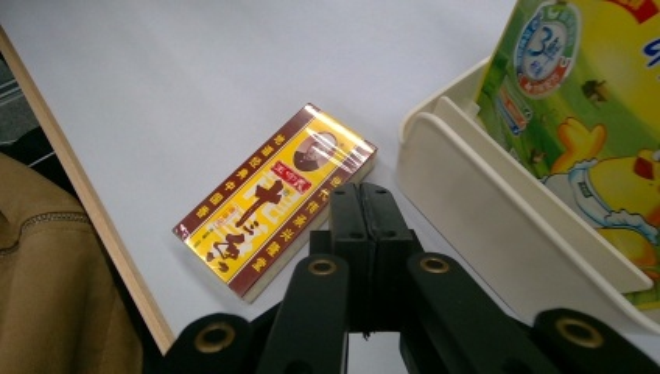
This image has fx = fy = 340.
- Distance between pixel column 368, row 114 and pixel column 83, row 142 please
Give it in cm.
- 21.4 cm.
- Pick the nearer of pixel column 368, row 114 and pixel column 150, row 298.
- Pixel column 150, row 298.
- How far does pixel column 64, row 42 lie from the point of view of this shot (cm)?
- 29.3 cm.
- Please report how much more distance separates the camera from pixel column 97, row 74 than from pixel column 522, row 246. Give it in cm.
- 13.4 cm.
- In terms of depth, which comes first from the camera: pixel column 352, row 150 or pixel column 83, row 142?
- Pixel column 352, row 150.
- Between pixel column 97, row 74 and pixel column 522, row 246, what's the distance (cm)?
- 32.8 cm.
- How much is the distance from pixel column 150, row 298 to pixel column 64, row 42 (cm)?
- 24.5 cm.
